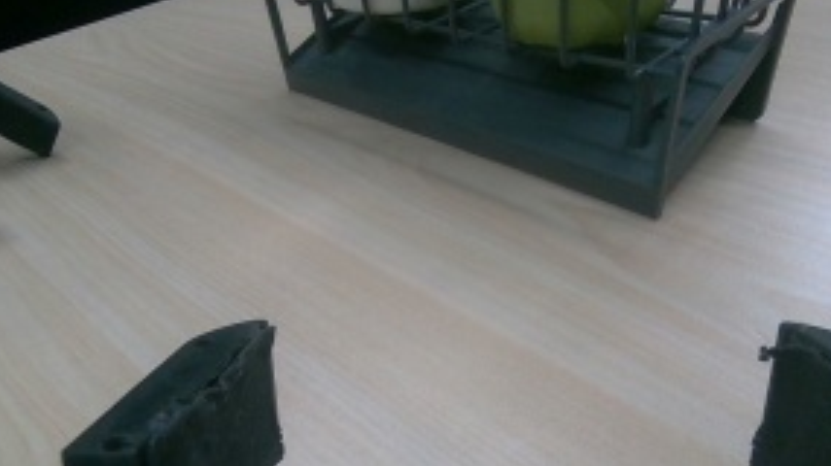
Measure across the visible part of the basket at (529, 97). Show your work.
True span ≈ 24.0 cm
Edges: (290, 88), (768, 88)
Span in pixels = 768 - 290 = 478 px
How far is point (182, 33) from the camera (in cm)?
44.1
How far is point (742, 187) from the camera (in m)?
0.25
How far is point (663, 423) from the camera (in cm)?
16.9
